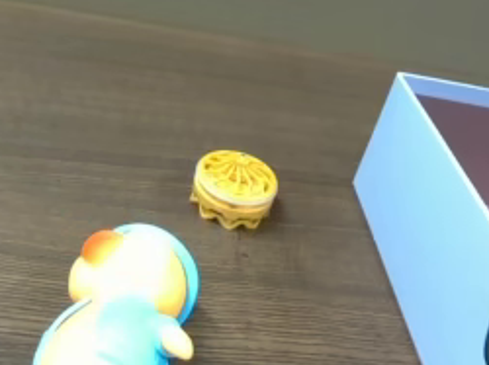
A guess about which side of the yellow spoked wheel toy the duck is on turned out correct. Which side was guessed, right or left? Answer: Left.
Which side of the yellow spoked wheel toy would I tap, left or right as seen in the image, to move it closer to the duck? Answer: Right.
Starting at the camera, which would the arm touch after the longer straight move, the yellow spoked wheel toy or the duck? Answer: The yellow spoked wheel toy.
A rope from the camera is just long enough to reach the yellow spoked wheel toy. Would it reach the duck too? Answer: Yes.
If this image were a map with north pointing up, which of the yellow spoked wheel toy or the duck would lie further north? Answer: The yellow spoked wheel toy.
